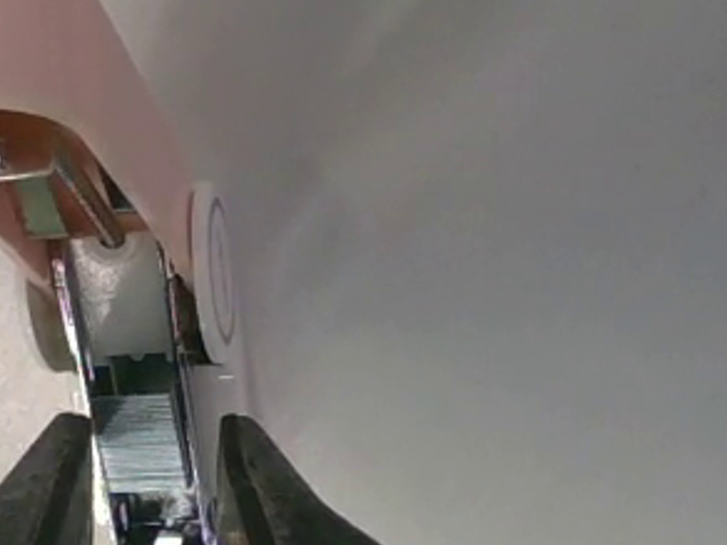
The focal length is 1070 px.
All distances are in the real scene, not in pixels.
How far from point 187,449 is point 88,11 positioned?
0.075 m

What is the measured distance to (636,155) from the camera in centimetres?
16.1

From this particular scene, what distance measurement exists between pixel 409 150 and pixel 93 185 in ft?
0.191

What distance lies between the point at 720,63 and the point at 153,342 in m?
0.086

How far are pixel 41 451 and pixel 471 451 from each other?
0.076 metres

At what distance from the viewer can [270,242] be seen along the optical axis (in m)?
0.164

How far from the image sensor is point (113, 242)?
0.453 ft

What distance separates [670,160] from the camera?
161 mm

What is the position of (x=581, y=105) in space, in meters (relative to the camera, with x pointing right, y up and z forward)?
(0.030, 0.023, 0.159)

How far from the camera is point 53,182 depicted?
0.114 m

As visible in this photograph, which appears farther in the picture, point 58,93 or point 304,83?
point 304,83

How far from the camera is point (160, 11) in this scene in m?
0.156

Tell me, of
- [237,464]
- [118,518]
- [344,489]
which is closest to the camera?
[237,464]

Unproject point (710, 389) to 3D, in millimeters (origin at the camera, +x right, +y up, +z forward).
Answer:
(50, -18, 169)

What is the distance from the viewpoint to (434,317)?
16.7 centimetres

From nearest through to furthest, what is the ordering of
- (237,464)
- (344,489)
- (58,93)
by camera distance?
(58,93), (237,464), (344,489)

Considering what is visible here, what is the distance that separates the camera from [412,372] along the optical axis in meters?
0.169

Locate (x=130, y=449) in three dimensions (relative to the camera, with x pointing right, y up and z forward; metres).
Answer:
(-0.033, -0.025, 0.150)

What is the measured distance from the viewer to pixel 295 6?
0.156 m
